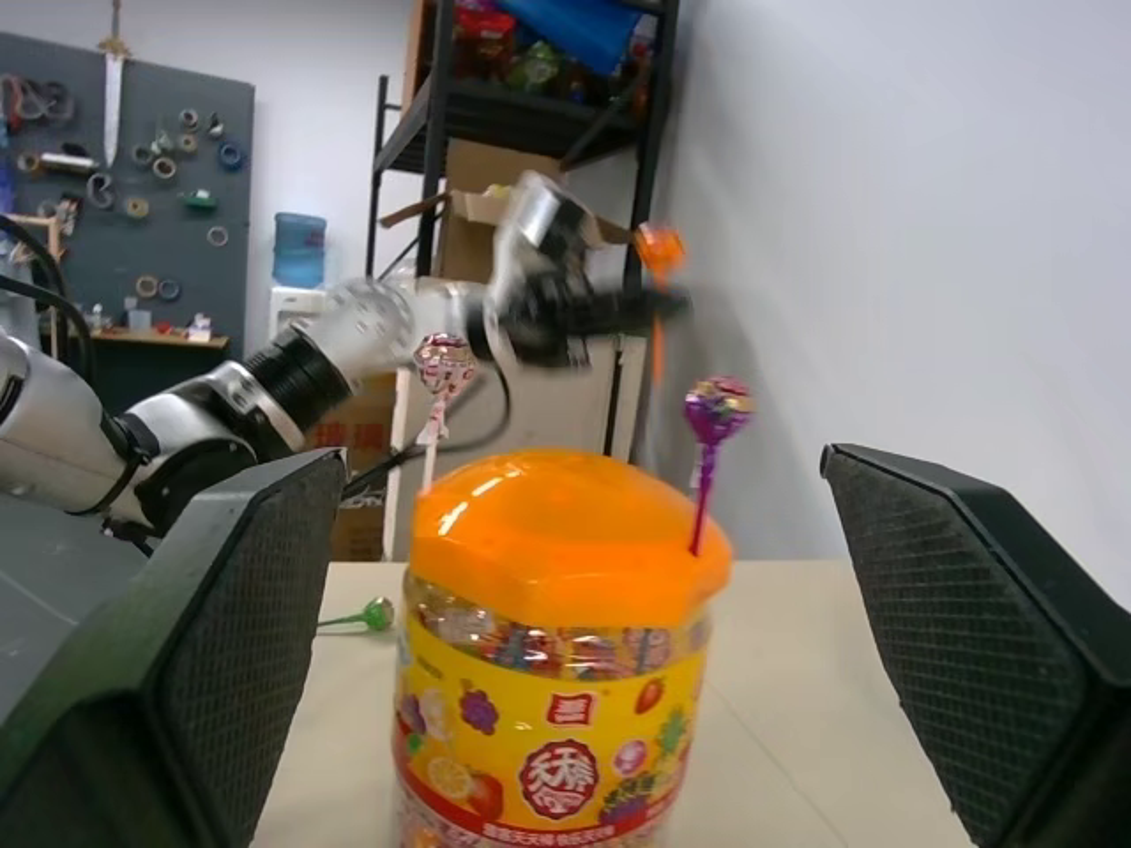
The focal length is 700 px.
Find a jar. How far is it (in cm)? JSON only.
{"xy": [555, 626], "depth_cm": 26.8}
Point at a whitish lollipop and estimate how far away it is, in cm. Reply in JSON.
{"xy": [446, 361], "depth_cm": 31.0}
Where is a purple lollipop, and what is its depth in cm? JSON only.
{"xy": [713, 398], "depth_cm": 28.0}
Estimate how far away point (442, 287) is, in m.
0.469
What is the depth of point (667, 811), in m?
0.319
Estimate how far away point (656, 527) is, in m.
0.297
